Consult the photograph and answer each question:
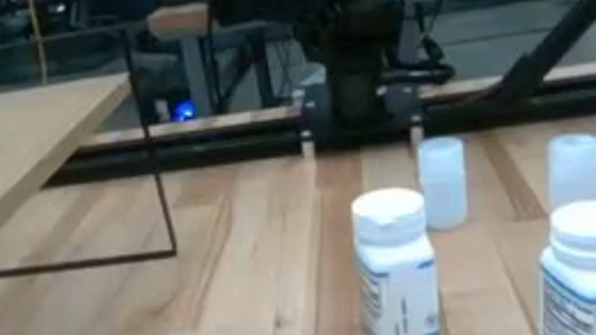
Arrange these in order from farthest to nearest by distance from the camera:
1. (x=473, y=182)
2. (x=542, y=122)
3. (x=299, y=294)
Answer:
(x=542, y=122), (x=473, y=182), (x=299, y=294)

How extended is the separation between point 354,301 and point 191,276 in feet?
0.448

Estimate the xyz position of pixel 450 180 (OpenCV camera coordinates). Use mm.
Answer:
(111, 11, 559)

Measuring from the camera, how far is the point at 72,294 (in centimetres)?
55.1

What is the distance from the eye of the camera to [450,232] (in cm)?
55.6

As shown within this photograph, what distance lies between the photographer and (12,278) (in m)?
0.595

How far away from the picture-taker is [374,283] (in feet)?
1.331

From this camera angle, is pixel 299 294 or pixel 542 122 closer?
pixel 299 294

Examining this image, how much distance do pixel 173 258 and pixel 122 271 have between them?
4.1 centimetres

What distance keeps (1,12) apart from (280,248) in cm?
405.0

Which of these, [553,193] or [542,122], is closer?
[553,193]

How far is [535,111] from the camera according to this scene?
0.758 meters

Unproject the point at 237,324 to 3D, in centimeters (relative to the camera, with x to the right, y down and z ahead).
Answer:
(-4.0, 10.2, 47.6)

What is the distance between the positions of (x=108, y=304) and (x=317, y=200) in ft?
0.695

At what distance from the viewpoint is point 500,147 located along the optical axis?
0.709m

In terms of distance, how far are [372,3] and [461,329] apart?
376 mm

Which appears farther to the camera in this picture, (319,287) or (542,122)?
(542,122)

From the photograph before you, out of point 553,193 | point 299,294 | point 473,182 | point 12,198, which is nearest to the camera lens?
point 12,198

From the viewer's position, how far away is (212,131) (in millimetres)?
857

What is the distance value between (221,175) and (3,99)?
0.271 m

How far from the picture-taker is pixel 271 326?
1.530 ft

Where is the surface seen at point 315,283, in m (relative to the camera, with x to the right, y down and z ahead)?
(0.011, 0.081, 0.512)

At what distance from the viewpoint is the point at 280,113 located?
0.879m
